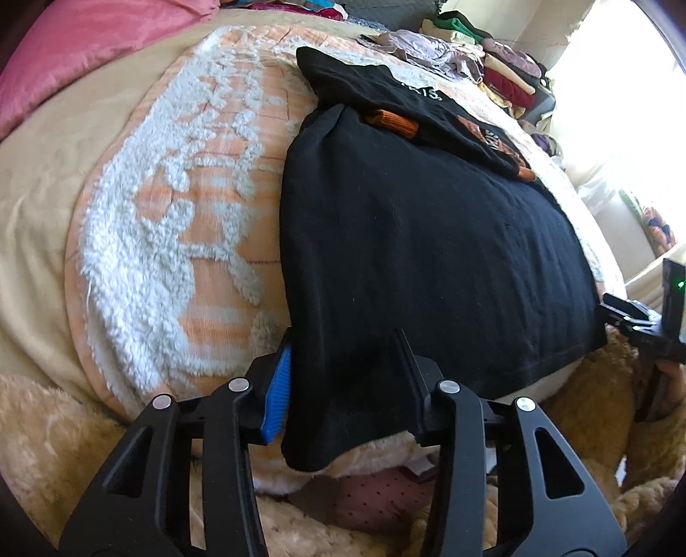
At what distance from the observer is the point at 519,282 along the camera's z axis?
0.590ft

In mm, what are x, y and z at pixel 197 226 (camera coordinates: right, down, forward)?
(-74, -24, 119)

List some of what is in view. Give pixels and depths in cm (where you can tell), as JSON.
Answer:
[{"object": "beige shaggy rug", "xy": [51, 429]}, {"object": "black garment", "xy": [429, 257], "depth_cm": 15.2}]

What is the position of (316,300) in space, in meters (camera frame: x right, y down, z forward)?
(-0.011, 0.012, 0.114)

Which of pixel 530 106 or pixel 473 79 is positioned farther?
pixel 530 106

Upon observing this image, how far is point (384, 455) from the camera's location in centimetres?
15.2

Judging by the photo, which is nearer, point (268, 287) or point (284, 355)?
point (284, 355)

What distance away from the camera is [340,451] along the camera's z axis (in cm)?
10.9

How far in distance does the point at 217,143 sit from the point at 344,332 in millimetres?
151

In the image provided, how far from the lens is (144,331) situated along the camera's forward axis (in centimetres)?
9.0

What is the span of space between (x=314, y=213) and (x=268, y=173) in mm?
46

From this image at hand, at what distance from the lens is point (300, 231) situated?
125mm

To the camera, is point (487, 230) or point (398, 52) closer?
point (487, 230)

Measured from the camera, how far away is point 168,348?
93 mm

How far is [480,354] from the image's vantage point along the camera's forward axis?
0.141 m

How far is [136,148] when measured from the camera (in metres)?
0.130

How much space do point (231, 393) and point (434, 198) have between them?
173 mm

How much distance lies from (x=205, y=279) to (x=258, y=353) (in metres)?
0.042
